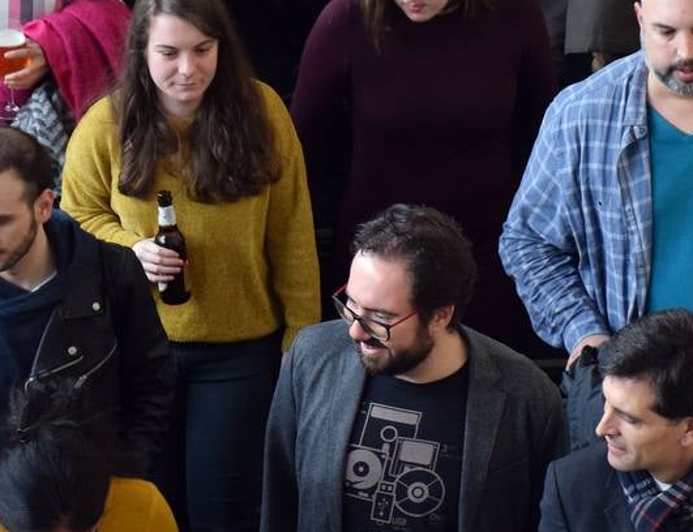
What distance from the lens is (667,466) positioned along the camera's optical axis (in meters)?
8.31

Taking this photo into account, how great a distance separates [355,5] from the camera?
10.7 metres

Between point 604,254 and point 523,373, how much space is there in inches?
28.9

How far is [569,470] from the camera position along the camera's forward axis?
866 centimetres

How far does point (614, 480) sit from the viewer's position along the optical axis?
337 inches

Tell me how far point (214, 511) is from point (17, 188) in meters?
1.66

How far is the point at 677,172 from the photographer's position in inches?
374

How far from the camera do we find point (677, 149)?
9484 millimetres

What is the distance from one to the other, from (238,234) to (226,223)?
0.15 ft

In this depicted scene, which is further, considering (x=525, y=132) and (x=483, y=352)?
(x=525, y=132)

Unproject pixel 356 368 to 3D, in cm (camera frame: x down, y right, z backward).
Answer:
(22, 2, -902)

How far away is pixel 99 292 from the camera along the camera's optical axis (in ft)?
31.2

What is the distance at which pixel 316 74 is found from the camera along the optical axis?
35.3 ft

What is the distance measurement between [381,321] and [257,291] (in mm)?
1651

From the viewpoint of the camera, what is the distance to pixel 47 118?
434 inches

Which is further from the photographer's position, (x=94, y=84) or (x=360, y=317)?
(x=94, y=84)

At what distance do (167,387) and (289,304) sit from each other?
709 millimetres

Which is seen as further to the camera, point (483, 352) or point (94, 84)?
point (94, 84)

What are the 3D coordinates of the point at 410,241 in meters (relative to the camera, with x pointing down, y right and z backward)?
(-0.05, 0.13, -8.67)

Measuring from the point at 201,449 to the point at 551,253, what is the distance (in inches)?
43.4

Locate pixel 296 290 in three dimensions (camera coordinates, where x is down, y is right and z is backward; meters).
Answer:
(0.06, -0.13, -10.38)
